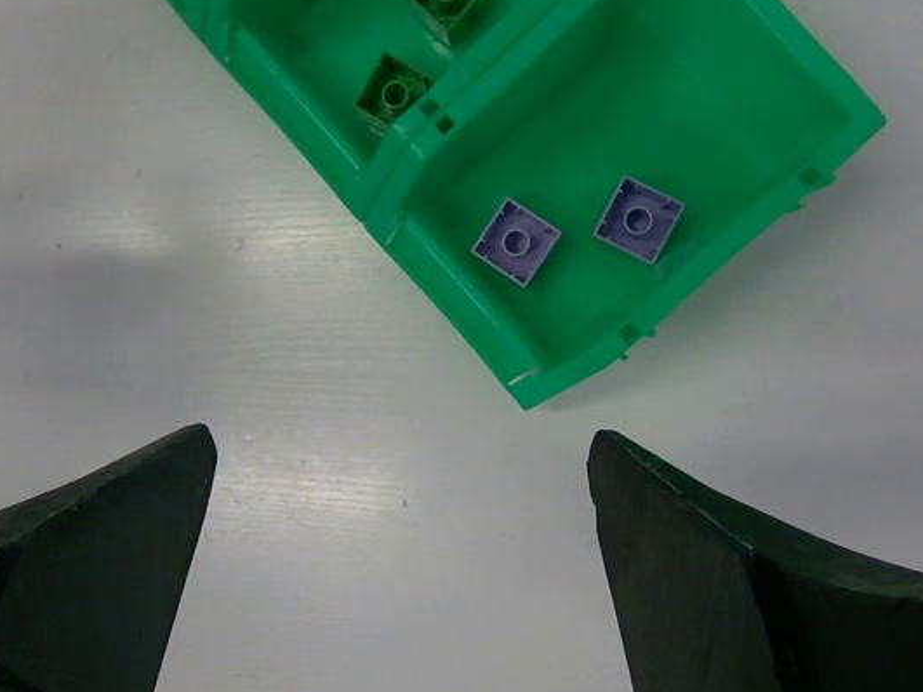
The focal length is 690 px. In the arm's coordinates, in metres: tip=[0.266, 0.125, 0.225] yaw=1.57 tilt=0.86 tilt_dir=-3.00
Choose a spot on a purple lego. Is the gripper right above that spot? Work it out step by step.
Purple lego: at (642, 216)
Going straight down, the gripper lands at: (488, 384)
Offset right in the picture ~ 0.076 m
Offset up in the picture ~ 0.081 m
Picture right, in the arm's axes = (cos(yaw), sin(yaw)) = (cos(1.57), sin(1.57)) = (0.001, 1.000)
Picture up, in the arm's axes = (-sin(yaw), cos(yaw)) = (-1.000, 0.001)
Move = offset right * picture right + offset up * picture up = 0.076 * (0.001, 1.000) + 0.081 * (-1.000, 0.001) = (-0.081, 0.076) m
Target = tip + move = (0.266, 0.125) + (-0.081, 0.076) = (0.185, 0.201) m
Length of the move = sqrt((-0.081)**2 + 0.076**2) = 0.111 m
Lined up (within 0.02 m)? 0.111 >= 0.02, so no
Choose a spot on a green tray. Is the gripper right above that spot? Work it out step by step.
Green tray: at (654, 66)
Going straight down, the gripper lands at: (488, 384)
Offset right in the picture ~ 0.082 m
Offset up in the picture ~ 0.153 m
Picture right, in the arm's axes = (cos(yaw), sin(yaw)) = (cos(1.57), sin(1.57)) = (0.001, 1.000)
Picture up, in the arm's axes = (-sin(yaw), cos(yaw)) = (-1.000, 0.001)
Move = offset right * picture right + offset up * picture up = 0.082 * (0.001, 1.000) + 0.153 * (-1.000, 0.001) = (-0.153, 0.082) m
Target = tip + move = (0.266, 0.125) + (-0.153, 0.082) = (0.113, 0.207) m
Length of the move = sqrt((-0.153)**2 + 0.082**2) = 0.174 m
Lined up (within 0.02 m)? 0.174 >= 0.02, so no
